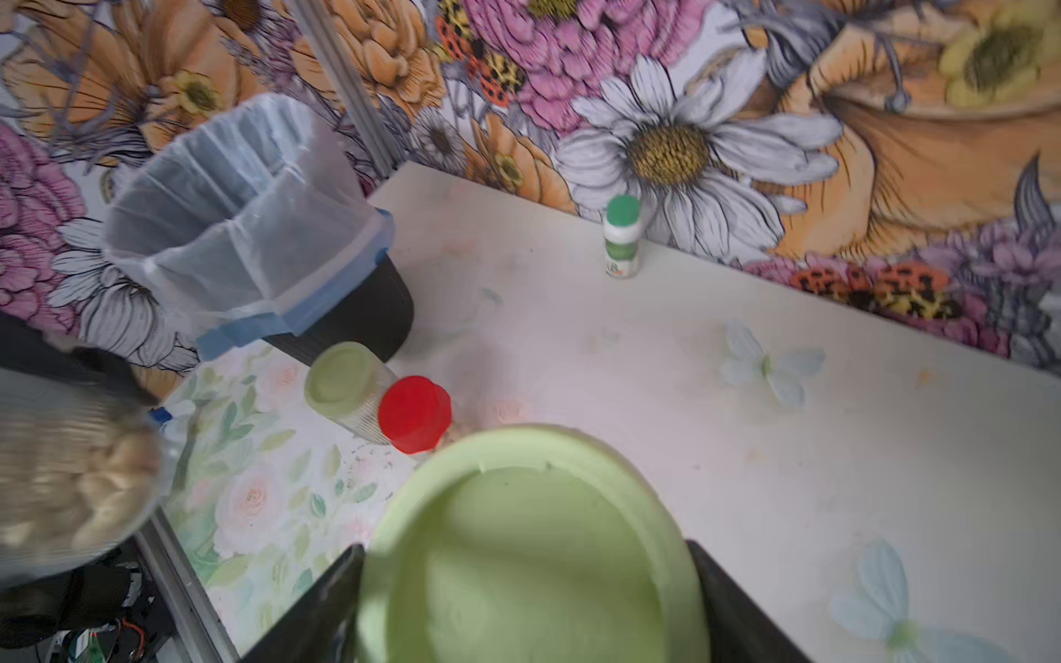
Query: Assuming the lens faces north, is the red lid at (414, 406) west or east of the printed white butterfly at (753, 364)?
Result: west
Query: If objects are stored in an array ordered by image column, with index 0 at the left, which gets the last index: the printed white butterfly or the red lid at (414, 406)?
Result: the printed white butterfly
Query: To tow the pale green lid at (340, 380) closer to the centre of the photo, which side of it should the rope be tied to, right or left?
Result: right
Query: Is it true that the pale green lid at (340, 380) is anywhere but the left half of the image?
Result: no
